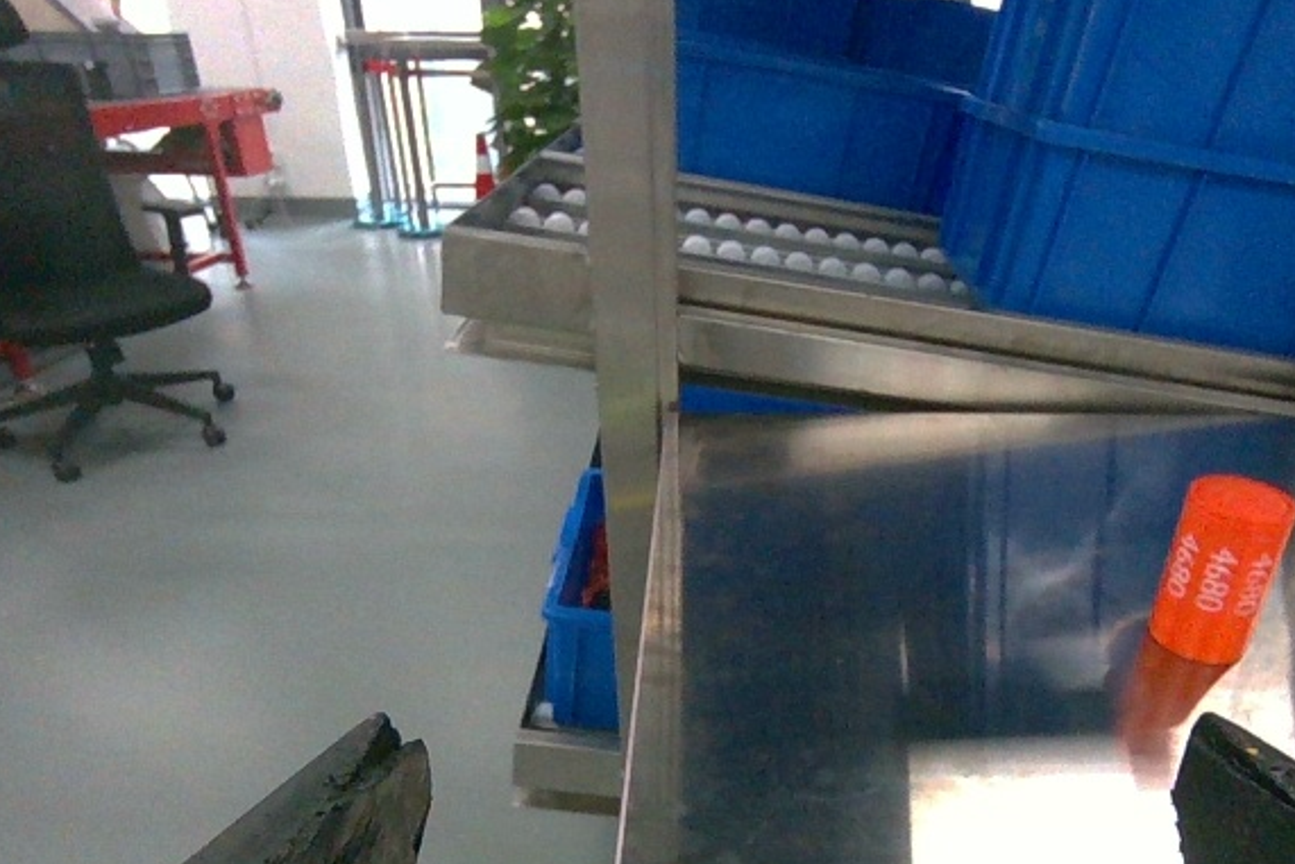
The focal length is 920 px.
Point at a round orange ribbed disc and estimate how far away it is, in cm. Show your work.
Position in the image: (1234, 522)
Opposite edges: (1190, 659), (1251, 478)
Span in pixels = √((1251 - 1190)² + (659 - 478)²) = 191 px
True span ≈ 9.4 cm
Distance from the camera = focal length · true span / span in pixels = 920 · 9.4 / 191 = 45.3 cm
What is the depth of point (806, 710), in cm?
42.4
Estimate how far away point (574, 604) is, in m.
1.111
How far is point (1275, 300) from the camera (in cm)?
80.1
